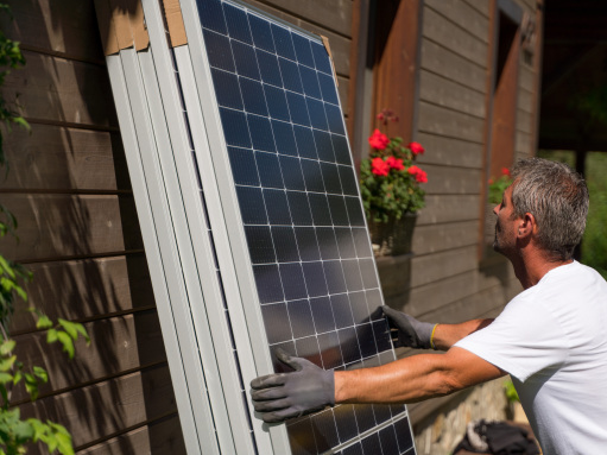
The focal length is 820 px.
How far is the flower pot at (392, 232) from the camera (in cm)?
484.4
